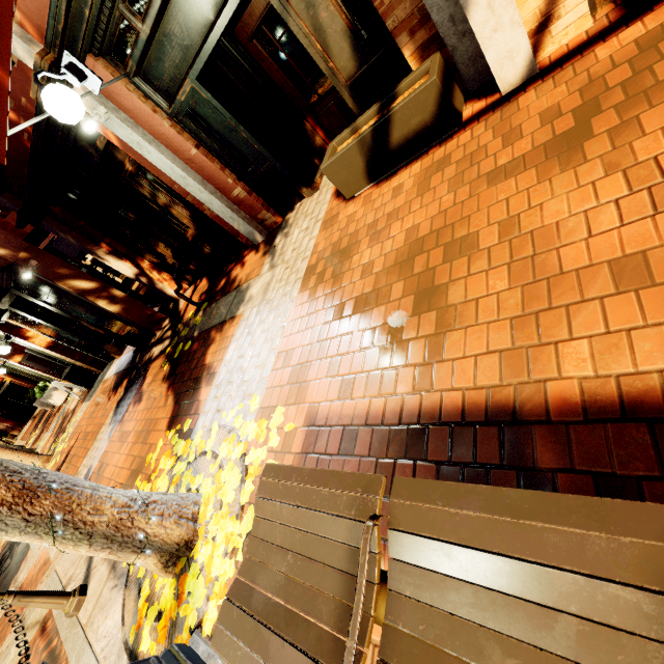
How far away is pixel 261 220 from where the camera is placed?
19.0 ft

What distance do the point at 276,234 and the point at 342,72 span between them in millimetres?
2427

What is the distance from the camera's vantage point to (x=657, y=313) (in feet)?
4.50

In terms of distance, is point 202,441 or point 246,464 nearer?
point 246,464

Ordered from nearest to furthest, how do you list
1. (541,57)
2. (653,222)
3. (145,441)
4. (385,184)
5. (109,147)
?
1. (653,222)
2. (541,57)
3. (385,184)
4. (145,441)
5. (109,147)

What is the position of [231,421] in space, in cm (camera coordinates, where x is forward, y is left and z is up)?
(338, 102, -91)

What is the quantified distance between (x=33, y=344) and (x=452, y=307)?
13.5 metres

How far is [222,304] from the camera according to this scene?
566cm

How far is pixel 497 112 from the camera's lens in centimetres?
289

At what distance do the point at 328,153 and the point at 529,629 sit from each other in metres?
4.19

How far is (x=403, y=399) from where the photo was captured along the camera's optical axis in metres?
2.05

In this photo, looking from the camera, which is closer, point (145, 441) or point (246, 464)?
point (246, 464)

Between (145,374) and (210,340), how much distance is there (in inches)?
115

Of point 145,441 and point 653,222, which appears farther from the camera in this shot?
point 145,441

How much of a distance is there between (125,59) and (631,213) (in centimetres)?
559

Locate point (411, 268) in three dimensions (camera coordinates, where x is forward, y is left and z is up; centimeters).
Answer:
(264, -63, 51)

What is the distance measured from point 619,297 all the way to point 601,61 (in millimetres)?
2005

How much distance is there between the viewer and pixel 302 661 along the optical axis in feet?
3.49

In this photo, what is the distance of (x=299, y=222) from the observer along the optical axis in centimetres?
500

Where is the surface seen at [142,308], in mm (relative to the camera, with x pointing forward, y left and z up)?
(8164, 4656, 574)

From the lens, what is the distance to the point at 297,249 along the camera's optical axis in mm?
4504

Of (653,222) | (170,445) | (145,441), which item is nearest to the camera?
(653,222)

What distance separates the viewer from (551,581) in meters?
0.76
